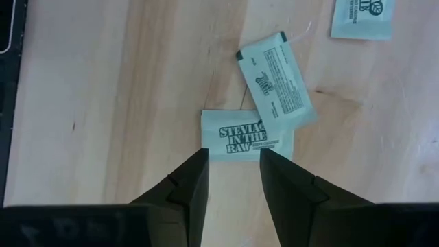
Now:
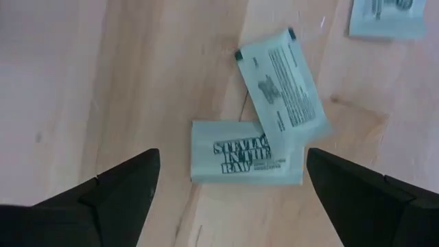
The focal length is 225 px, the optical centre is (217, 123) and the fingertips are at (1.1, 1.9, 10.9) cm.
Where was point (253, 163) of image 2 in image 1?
[252, 144]
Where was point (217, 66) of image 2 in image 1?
[220, 65]
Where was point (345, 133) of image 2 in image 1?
[327, 118]
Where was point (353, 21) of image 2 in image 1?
[334, 25]
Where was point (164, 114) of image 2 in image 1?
[178, 105]
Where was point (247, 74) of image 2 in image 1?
[247, 71]
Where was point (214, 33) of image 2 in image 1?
[218, 37]
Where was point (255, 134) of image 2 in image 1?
[254, 121]
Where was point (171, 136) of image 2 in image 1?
[184, 123]
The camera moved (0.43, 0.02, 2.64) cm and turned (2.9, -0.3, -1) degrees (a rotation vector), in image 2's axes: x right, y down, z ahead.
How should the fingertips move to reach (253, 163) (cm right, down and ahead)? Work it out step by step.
Same point in image 1: (252, 144)
Lens distortion: small
With the camera's turn undone = (252, 144) rotated by (-2.9, 0.3, 1) degrees = (253, 156)
Disparity in y = 156 - 163 = -7 px, too small to triangulate
Estimated depth ≈ 12.6 cm
Right of the camera = (x - centre x) · depth / focal length = (253 - 217) · 12.6 / 225 = 2.0 cm
Down from the camera = (y - centre y) · depth / focal length = (163 - 123) · 12.6 / 225 = 2.2 cm
Offset = (right, down, depth) - fingertips = (2.0, 2.2, 12.6) - (1.1, 1.9, 10.9) = (0.9, 0.3, 1.7) cm
Between the fingers? maybe
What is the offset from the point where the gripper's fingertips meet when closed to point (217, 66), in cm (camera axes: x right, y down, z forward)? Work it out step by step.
Same point in image 1: (220, 65)
Lens distortion: small
With the camera's turn undone = (220, 65) rotated by (-2.9, 0.3, 1) degrees = (222, 77)
Disparity in y = 77 - 66 = 11 px
Pixels from centre = 77 - 123 = -46 px
Depth = (focal length · move down - pixels from centre · move ahead) / disparity = (225 · 0.02 - (-46) · 2.64) / 11 = (4.5 - (-121.44)) / 11 = 125.94 / 11 = 11.4 cm
Right of the camera = (x - centre x) · depth / focal length = (217 - 217) · 11.4 / 225 = 0.0 cm
Down from the camera = (y - centre y) · depth / focal length = (66 - 123) · 11.4 / 225 = -2.9 cm
Offset = (right, down, depth) - fingertips = (0.0, -2.9, 11.4) - (1.1, 1.9, 10.9) = (-1.1, -4.8, 0.5) cm
Between the fingers? no
